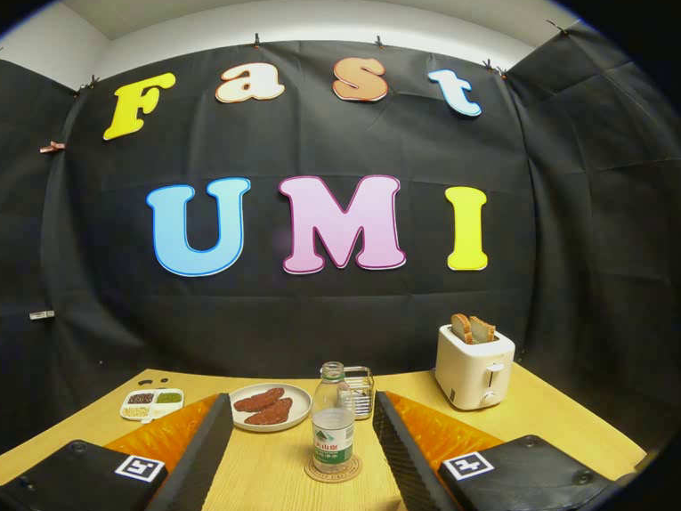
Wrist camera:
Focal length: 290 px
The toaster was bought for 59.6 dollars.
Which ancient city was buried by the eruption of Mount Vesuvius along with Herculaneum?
Pompeii was buried by the eruption of Mount Vesuvius along with Herculaneum.

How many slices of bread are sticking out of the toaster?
Two slices

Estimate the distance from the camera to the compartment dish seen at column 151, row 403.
49 centimetres or so.

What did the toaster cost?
59.6 dollars

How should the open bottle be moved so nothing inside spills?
Keep it upright and move slowly

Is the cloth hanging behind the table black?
Yes, the cloth behind the table is black.

